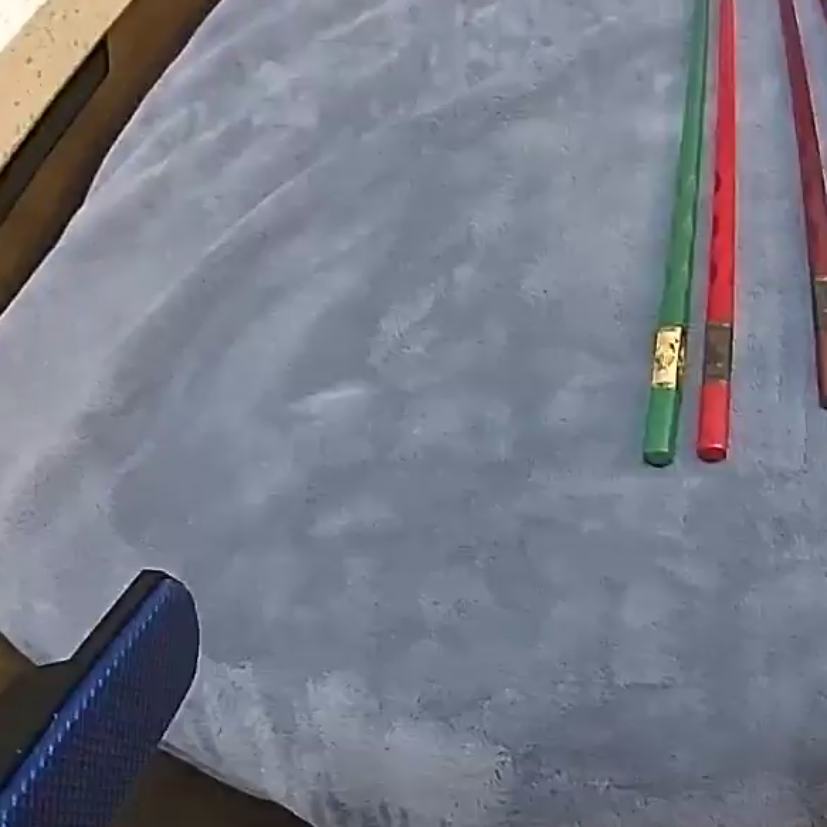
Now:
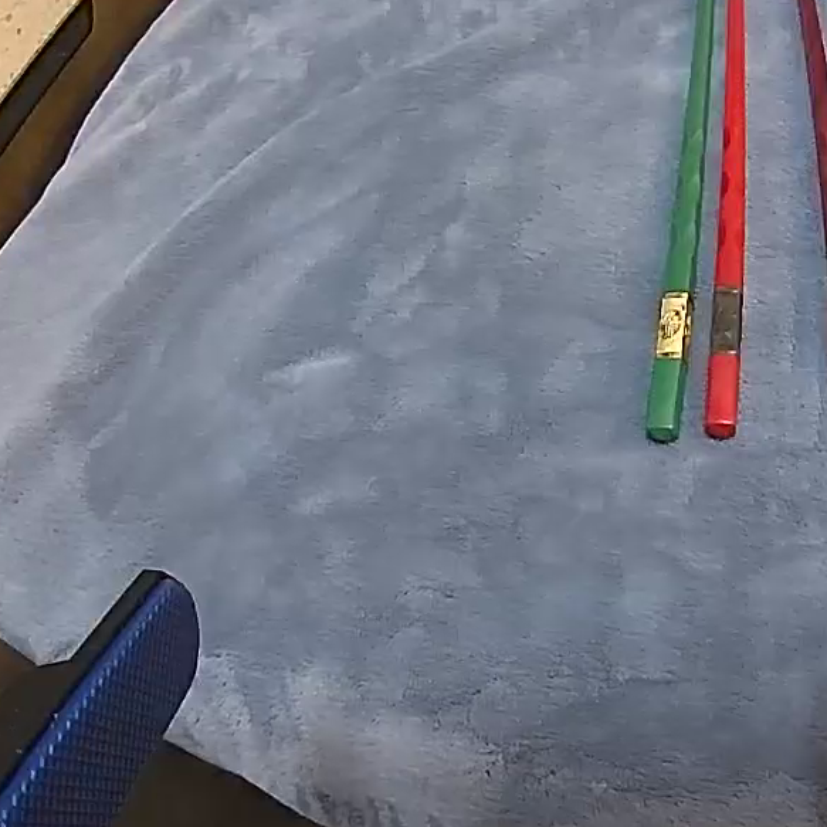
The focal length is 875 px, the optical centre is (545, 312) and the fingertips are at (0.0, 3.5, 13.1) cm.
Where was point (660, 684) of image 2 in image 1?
[658, 689]
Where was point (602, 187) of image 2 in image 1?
[602, 230]
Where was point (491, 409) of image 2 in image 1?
[499, 438]
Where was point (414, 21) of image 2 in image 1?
[422, 70]
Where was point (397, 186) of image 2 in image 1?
[409, 228]
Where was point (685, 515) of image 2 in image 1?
[682, 534]
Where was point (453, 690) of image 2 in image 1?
[465, 697]
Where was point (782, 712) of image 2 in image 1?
[773, 716]
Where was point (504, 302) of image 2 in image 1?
[511, 338]
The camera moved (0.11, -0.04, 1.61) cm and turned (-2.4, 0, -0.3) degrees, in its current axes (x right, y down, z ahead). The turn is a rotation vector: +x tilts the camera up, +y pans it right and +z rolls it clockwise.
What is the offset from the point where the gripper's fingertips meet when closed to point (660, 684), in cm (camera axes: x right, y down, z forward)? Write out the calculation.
In image 1: (658, 689)
Lens distortion: too large to triangulate
Depth by eye ≈ 17.2 cm
Right of the camera ≈ 2.4 cm
Down from the camera ≈ 7.9 cm
From the fingertips = (right, down, depth) − fingertips = (2.4, 7.9, 17.2) − (0.0, 3.5, 13.1) = (2.4, 4.4, 4.1) cm
Would closing now pinch that exact spot? no
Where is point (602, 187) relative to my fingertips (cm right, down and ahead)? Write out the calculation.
In image 1: (602, 230)
Lens distortion: small
Corrected for the turn = (602, 230) rotated by (2.4, 0, 0.3) degrees = (603, 193)
Parallax in y = 193 − 187 = 6 px, too small to triangulate
Depth by eye ≈ 25.1 cm
Right of the camera = (x − centre x) × depth / focal length = (602 − 545) × 25.1 / 875 = 1.6 cm
Down from the camera = (y − centre y) × depth / focal length = (187 − 312) × 25.1 / 875 = -3.6 cm
From the fingertips = (right, down, depth) − fingertips = (1.6, -3.6, 25.1) − (0.0, 3.5, 13.1) = (1.6, -7.1, 12.0) cm
Would closing now pinch that exact spot? no
